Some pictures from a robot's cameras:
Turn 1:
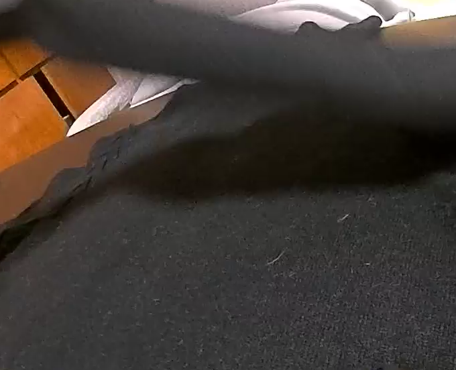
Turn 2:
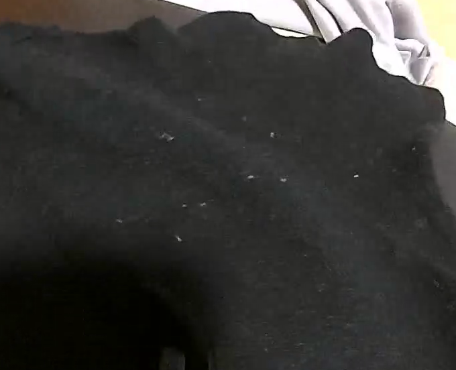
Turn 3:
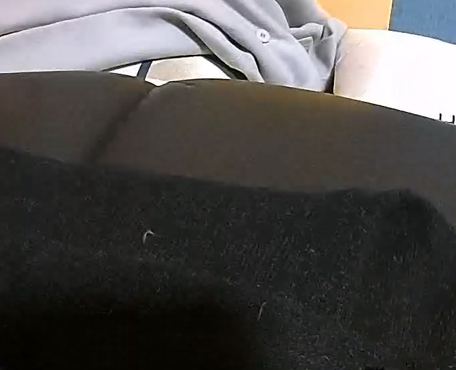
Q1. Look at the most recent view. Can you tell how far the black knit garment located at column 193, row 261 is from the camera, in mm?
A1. 136 millimetres

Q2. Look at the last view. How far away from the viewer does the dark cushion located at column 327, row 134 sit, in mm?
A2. 231 millimetres

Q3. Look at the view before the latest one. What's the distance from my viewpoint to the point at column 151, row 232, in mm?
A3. 150 millimetres

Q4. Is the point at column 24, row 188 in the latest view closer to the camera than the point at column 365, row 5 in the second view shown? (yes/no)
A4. Yes

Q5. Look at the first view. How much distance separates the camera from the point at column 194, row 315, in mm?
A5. 173 millimetres

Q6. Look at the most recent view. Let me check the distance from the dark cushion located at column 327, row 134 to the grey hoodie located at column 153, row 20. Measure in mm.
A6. 372 millimetres

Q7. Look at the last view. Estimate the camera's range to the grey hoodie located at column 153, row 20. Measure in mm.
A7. 513 millimetres

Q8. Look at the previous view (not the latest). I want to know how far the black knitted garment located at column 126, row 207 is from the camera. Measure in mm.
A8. 158 millimetres

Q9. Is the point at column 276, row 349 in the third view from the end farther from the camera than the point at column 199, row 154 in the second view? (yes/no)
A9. No

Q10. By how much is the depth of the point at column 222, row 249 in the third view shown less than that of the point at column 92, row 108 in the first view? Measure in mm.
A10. 759 millimetres

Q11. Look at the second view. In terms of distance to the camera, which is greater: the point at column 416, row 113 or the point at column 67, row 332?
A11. The point at column 416, row 113

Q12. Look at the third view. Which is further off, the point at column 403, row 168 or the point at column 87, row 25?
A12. The point at column 87, row 25

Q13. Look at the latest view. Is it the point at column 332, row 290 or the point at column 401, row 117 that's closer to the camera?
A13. The point at column 332, row 290

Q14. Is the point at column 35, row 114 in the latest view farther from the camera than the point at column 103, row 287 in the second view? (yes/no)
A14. Yes

